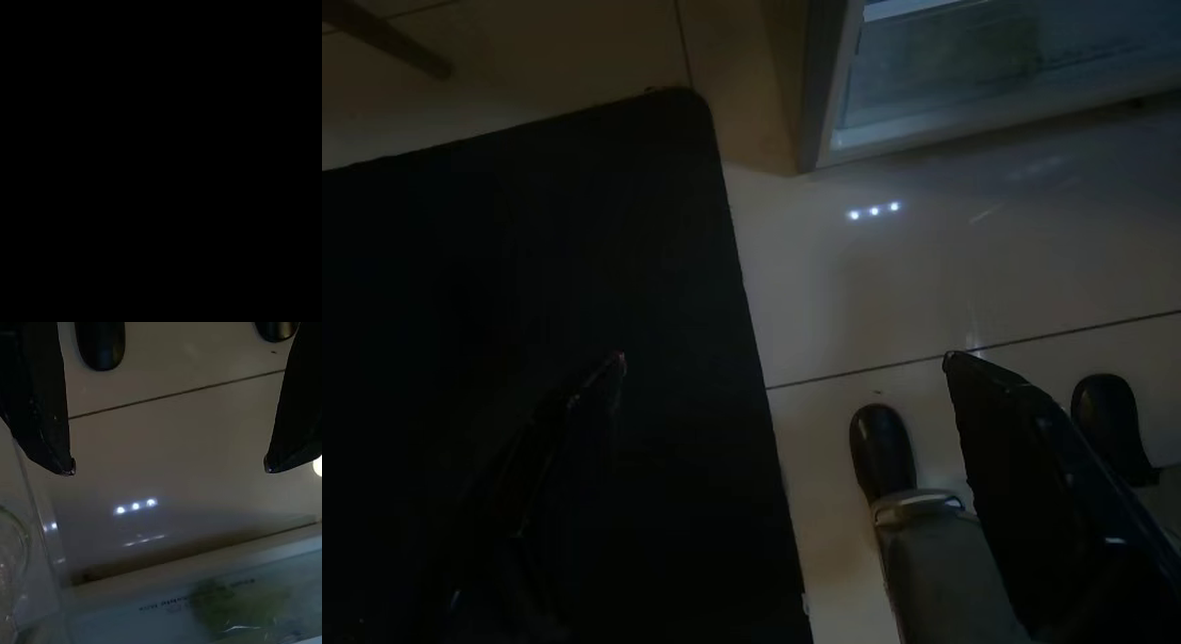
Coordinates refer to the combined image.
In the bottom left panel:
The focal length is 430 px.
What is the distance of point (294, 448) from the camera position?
97mm

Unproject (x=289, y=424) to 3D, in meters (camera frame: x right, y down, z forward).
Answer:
(0.029, -0.013, 0.100)

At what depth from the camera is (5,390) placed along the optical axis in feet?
0.249

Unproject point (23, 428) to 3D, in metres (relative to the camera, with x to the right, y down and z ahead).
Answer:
(-0.027, -0.011, 0.084)

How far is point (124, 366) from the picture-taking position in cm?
66.5

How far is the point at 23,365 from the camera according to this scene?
0.072 meters

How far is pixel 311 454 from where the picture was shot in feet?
0.314

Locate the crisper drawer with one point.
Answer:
(246, 630)

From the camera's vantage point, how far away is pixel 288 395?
0.102m

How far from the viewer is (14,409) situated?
0.080m

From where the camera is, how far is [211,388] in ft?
2.243
